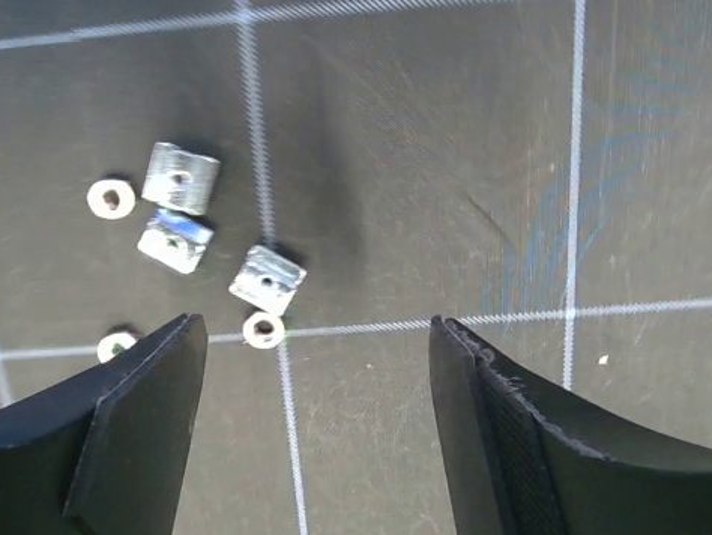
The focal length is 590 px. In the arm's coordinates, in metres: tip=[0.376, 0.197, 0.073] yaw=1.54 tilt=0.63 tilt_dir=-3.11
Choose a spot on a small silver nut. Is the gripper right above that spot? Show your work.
Small silver nut: pixel (110, 197)
Spot straight below the gripper: (325, 273)
Gap right in the image ≈ -0.074 m
Gap up in the image ≈ 0.027 m
Image right, in the arm's axes = (cos(yaw), sin(yaw)) = (cos(1.54), sin(1.54)) = (0.031, 1.000)
Image up, in the arm's axes = (-sin(yaw), cos(yaw)) = (-1.000, 0.031)
Move = gap right * image right + gap up * image up = -0.074 * (0.031, 1.000) + 0.027 * (-1.000, 0.031) = (-0.029, -0.073) m
Goal = tip + move = (0.376, 0.197) + (-0.029, -0.073) = (0.347, 0.124) m
Length of the move = sqrt((-0.029)^2 + (-0.073)^2) = 0.079 m
Lined up (within 0.02 m)? 0.079 >= 0.02, so no
